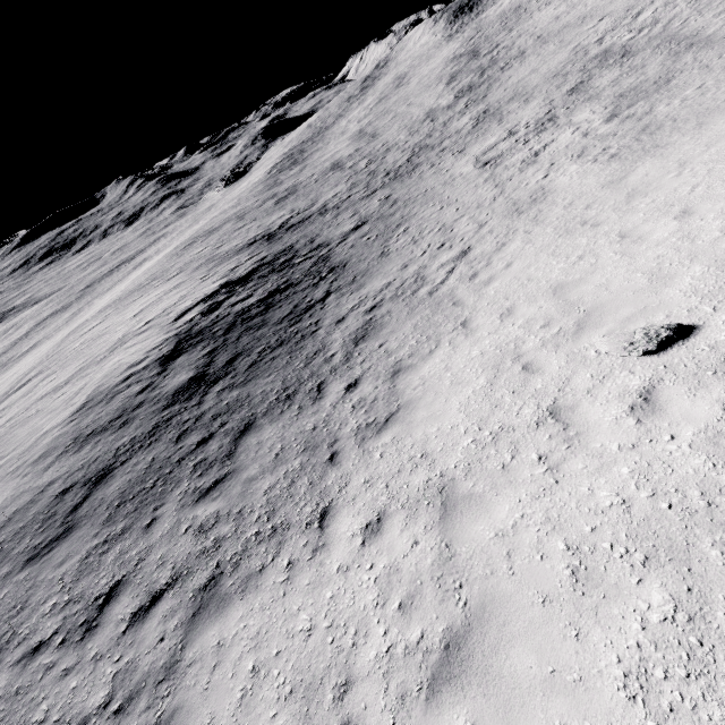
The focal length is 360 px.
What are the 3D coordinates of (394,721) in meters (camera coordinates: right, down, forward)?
(0.32, 3.53, 3.57)

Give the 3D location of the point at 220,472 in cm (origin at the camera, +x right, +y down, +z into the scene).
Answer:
(-322, 250, 821)

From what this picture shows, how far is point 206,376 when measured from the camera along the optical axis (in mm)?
12461

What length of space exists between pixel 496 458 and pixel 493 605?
2.03 metres

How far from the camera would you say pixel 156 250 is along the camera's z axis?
2633 inches

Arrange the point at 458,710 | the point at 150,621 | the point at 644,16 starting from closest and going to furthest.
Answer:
1. the point at 458,710
2. the point at 150,621
3. the point at 644,16

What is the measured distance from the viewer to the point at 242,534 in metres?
6.54

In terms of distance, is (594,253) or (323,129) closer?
(594,253)

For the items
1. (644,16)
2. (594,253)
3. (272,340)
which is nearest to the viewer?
(594,253)

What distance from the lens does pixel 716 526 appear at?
349cm

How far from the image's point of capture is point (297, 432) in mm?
8461

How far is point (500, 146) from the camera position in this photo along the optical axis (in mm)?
22250

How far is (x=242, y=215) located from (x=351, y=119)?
43.6 meters

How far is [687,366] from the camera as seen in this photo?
5.00m

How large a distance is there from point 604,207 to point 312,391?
9.67m

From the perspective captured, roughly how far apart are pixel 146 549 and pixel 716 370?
9.76 meters

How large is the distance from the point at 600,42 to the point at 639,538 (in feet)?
132

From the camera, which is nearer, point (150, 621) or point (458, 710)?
point (458, 710)

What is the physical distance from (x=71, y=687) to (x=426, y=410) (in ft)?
22.9

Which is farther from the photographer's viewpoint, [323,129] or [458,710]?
[323,129]

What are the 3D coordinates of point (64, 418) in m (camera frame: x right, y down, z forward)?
(-11.28, 2.12, 13.70)

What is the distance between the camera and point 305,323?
13609mm

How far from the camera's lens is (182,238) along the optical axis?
5622 centimetres
